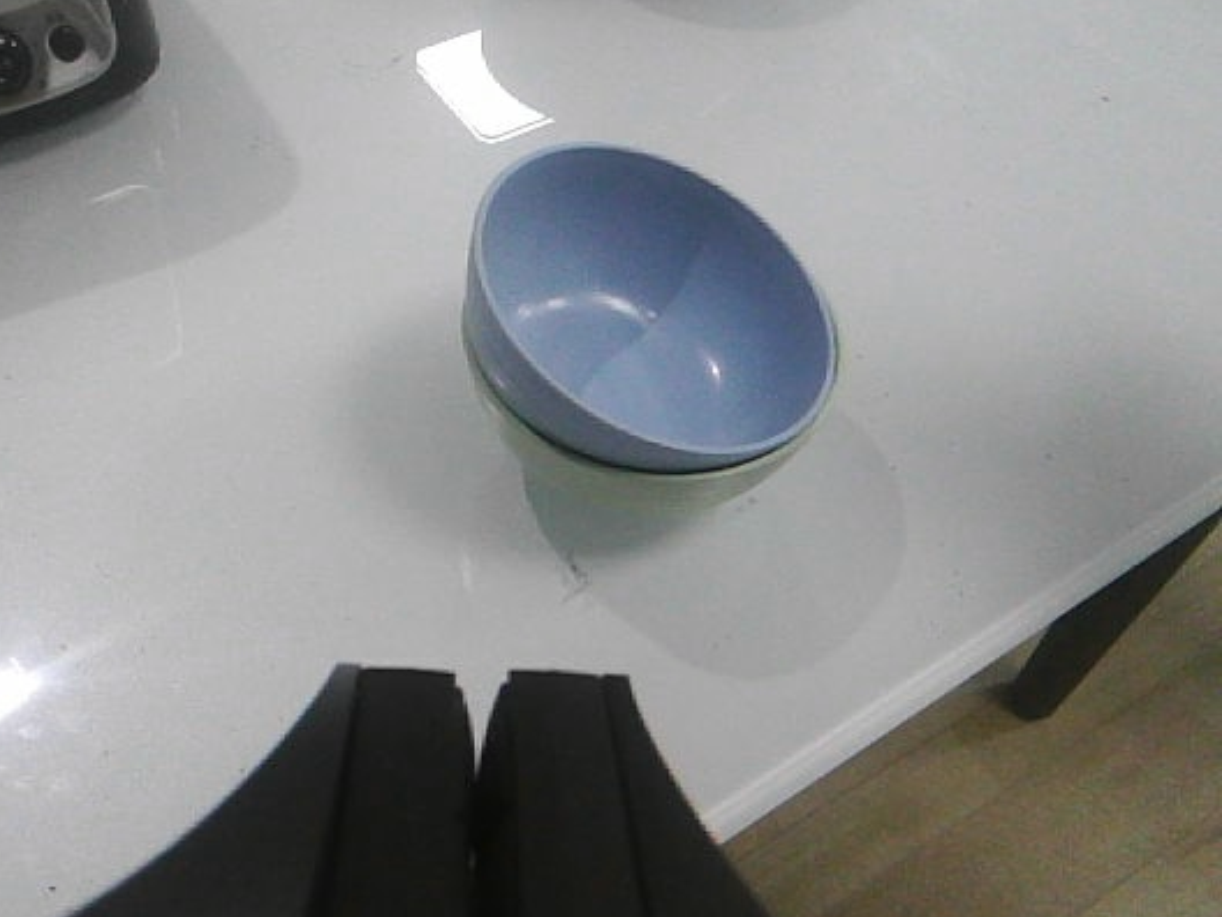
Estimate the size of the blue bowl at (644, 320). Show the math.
Physical span ≈ 13.1 cm
Opposite edges: (469, 277), (836, 351)
Apparent span = √((836 − 469)² + (351 − 277)²) = 374 px
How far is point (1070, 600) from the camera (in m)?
0.406
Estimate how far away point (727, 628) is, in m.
0.394
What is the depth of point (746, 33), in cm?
59.3
